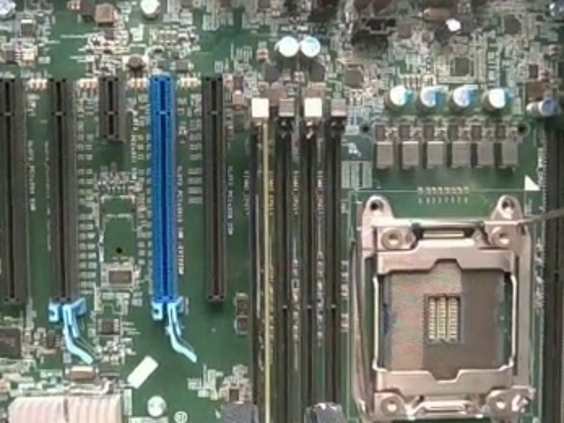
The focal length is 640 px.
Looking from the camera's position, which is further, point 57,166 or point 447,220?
point 447,220

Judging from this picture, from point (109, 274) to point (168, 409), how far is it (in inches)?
2.44

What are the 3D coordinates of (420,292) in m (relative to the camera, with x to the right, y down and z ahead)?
(0.057, 0.034, 0.271)

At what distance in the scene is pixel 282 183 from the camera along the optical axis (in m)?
0.26

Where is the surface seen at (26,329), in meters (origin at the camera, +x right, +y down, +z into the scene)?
(-0.106, 0.049, 0.260)

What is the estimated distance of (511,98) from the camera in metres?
0.27

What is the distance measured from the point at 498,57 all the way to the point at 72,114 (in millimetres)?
178

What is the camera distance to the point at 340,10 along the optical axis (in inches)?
10.45

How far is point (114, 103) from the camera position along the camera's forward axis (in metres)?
0.25

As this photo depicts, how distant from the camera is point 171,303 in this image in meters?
0.25

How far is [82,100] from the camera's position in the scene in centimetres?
25.7

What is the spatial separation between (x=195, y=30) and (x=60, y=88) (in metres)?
0.06

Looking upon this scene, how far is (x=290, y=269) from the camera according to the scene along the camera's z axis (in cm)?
26.6

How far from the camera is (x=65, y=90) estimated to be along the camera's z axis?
248 mm

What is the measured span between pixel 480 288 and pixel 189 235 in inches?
4.88

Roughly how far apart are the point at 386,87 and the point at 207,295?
4.48 inches

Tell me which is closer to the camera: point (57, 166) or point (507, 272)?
point (57, 166)

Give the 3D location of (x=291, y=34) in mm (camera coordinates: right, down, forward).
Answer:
(4, -73, 264)

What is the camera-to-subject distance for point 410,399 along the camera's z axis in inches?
10.75

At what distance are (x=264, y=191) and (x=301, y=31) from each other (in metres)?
0.07
